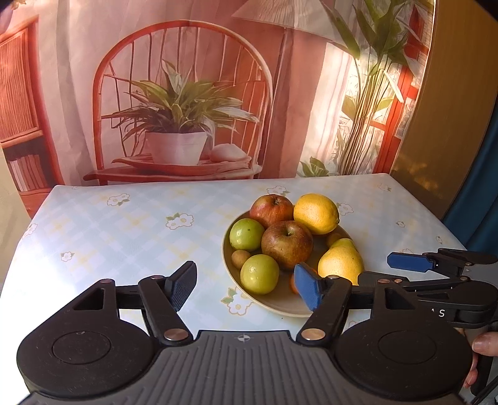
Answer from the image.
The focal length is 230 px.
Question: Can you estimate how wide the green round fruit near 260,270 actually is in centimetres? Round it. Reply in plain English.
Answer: The breadth of the green round fruit near 260,270 is about 4 cm.

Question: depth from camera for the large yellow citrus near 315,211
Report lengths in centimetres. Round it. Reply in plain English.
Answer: The camera sees the large yellow citrus near 315,211 at a depth of 29 cm.

